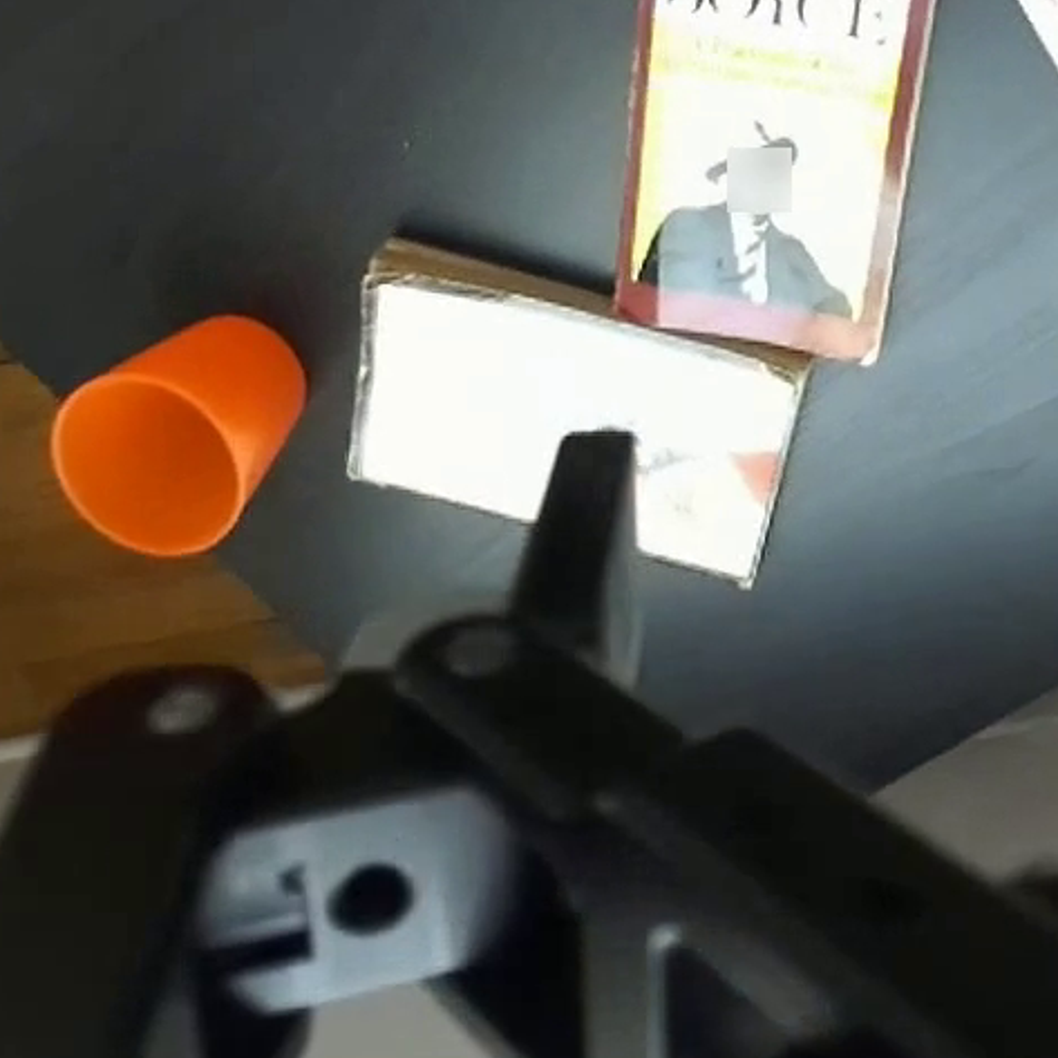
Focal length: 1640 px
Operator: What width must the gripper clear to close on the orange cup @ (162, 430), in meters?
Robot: 0.101m
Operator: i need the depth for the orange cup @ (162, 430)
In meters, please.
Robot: 0.673m
